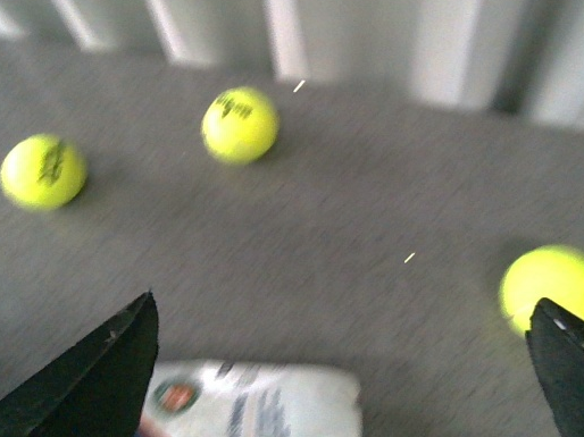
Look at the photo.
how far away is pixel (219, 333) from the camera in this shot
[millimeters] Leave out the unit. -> 361
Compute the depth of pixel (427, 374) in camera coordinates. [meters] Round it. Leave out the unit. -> 0.33
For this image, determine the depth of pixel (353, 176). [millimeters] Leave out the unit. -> 436
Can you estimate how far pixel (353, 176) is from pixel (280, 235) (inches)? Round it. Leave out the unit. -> 4
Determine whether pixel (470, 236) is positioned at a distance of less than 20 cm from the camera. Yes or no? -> No
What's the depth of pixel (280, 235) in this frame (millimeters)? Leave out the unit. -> 406
